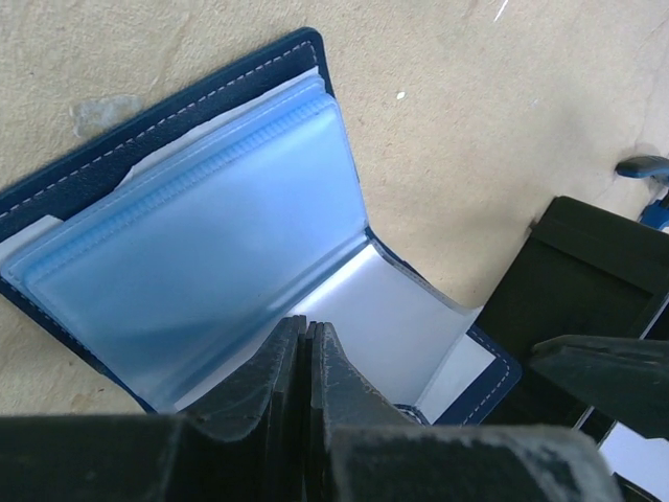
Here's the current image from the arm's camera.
> how far away is the surface at [535, 464] from the camera in this shot
Use millimeters. A rough figure will do. Just the number.
31
> Is it the surface at [236, 391] or the surface at [583, 134] that's farther from the camera?
surface at [583, 134]
> Along the viewing direction, how far away is the surface at [301, 209]? Use millimeters. A rough figure will do. Just the number.
142
> i need the depth for the surface at [439, 152]
Use millimeters. A rough figure will do. Just the number.
191
> Guess how far the surface at [333, 45] is from the lens. Use millimeters. A rough figure will do. Just the number.
138
